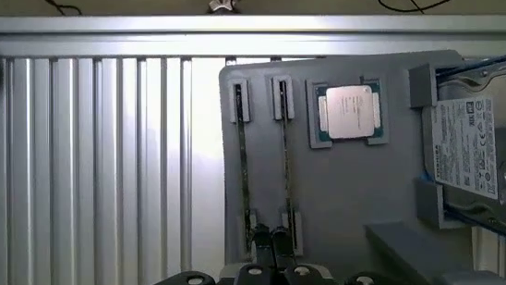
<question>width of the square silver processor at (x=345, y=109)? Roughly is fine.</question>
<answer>43 millimeters</answer>
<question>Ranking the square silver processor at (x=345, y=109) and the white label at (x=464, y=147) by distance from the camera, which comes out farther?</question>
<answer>the square silver processor</answer>
